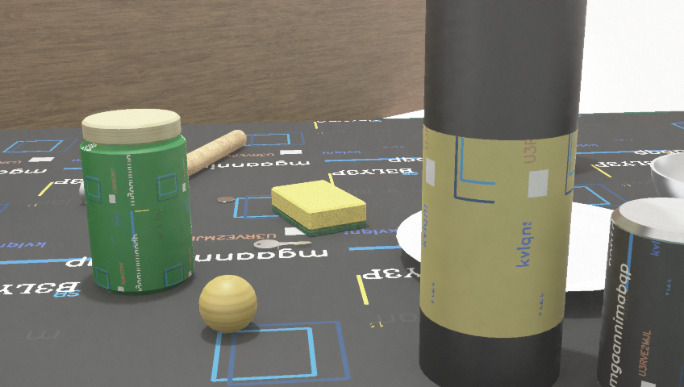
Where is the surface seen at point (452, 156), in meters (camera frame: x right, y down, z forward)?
(0.061, -0.020, 0.439)

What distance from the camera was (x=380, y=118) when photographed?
520.6cm

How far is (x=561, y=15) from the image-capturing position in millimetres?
411

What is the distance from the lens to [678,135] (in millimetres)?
1152

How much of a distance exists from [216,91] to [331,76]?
85.4cm

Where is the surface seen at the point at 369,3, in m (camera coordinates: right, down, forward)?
(0.166, -1.168, 4.926)

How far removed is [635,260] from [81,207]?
59.5 cm

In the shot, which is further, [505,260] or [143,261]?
[143,261]

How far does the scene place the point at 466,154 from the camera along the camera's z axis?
433mm

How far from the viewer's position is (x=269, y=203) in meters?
0.848

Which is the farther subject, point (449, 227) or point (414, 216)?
point (414, 216)

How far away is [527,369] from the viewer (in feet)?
1.525

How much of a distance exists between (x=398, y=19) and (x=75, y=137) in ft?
13.677

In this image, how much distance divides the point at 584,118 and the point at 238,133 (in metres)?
0.565

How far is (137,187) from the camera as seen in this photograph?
1.932 ft

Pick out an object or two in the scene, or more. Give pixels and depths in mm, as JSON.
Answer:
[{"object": "sponge", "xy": [319, 208], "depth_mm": 743}, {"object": "key", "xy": [277, 245], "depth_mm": 713}]

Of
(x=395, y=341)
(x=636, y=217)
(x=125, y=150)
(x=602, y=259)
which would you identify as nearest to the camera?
(x=636, y=217)

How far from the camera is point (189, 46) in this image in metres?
4.064
